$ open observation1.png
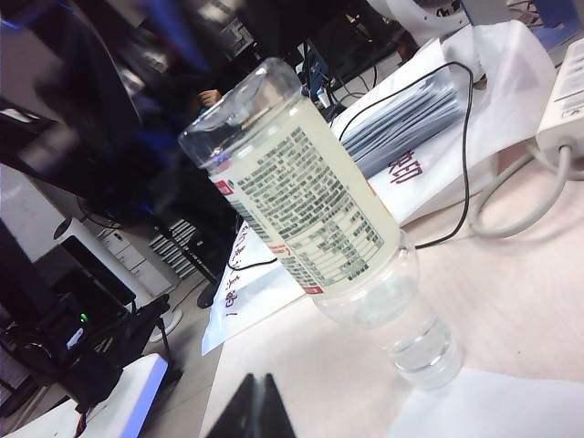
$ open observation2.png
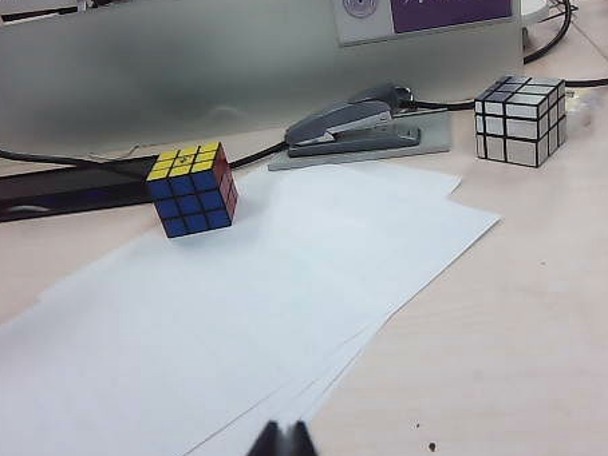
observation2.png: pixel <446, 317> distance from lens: 37.4cm
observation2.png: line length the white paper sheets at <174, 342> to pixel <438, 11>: 41.0cm
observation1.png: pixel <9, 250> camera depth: 47.4cm
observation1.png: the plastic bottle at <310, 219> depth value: 17.6cm
